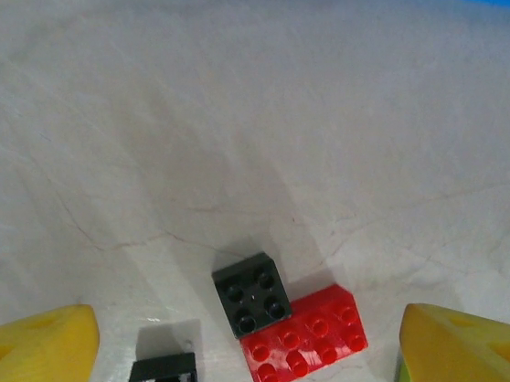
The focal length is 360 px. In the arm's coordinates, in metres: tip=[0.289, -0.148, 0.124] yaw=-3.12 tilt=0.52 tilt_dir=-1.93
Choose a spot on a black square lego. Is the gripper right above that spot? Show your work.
Black square lego: at (249, 287)
Going straight down, the gripper lands at: (206, 260)
Gap right in the image ≈ 0.019 m
Gap up in the image ≈ -0.011 m
Image right, in the arm's axes = (cos(yaw), sin(yaw)) = (cos(-3.12), sin(-3.12)) = (-1.000, -0.022)
Image up, in the arm's axes = (-sin(yaw), cos(yaw)) = (0.022, -1.000)
Move = gap right · image right + gap up · image up = 0.019 · (-1.000, -0.022) + (-0.011) · (0.022, -1.000) = (-0.019, 0.011) m
Target = tip + move = (0.289, -0.148) + (-0.019, 0.011) = (0.270, -0.137) m
Length of the move = √((-0.019)² + 0.011²) = 0.022 m
Lined up (within 0.02 m)? 0.022 ≥ 0.02, so no
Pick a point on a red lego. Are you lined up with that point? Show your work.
Red lego: at (322, 333)
Going straight down, the gripper lands at: (206, 260)
Gap right in the image ≈ 0.056 m
Gap up in the image ≈ -0.036 m
Image right, in the arm's axes = (cos(yaw), sin(yaw)) = (cos(-3.12), sin(-3.12)) = (-1.000, -0.022)
Image up, in the arm's axes = (-sin(yaw), cos(yaw)) = (0.022, -1.000)
Move = gap right · image right + gap up · image up = 0.056 · (-1.000, -0.022) + (-0.036) · (0.022, -1.000) = (-0.057, 0.035) m
Target = tip + move = (0.289, -0.148) + (-0.057, 0.035) = (0.232, -0.113) m
Length of the move = √((-0.057)² + 0.035²) = 0.067 m
Lined up (within 0.02 m)? 0.067 ≥ 0.02, so no
